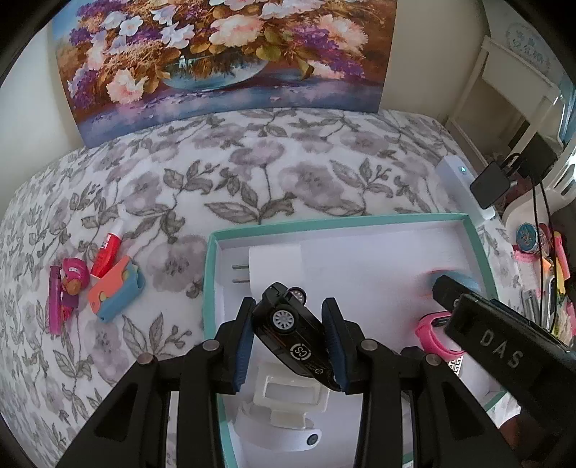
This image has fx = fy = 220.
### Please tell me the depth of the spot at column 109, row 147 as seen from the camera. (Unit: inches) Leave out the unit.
11.0

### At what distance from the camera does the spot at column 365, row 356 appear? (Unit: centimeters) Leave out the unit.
6.9

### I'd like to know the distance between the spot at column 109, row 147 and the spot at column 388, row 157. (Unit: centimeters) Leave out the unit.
47.7

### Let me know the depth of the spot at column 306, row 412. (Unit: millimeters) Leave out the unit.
120

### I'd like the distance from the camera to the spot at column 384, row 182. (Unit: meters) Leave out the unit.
0.250

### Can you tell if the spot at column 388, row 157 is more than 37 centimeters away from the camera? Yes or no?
no

